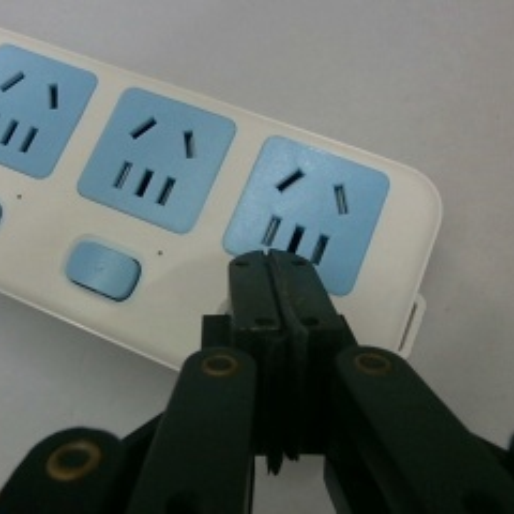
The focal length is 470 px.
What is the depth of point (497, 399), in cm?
13.5
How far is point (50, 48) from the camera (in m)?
0.135
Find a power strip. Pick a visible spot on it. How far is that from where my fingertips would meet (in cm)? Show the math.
Where the fingertips would meet: at (269, 288), depth ≈ 11.4 cm
Power strip: at (82, 185), depth ≈ 12.4 cm
Ahead = object depth - fingertip depth = 12.4 - 11.4 = 1.0 cm
Right of the fingertips ≈ -4.9 cm
Down from the fingertips ≈ -2.7 cm
Distance = √(ahead² + right² + down²) = √(1.0² + (-4.9)² + (-2.7)²) = 5.7 cm
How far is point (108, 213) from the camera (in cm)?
12.2
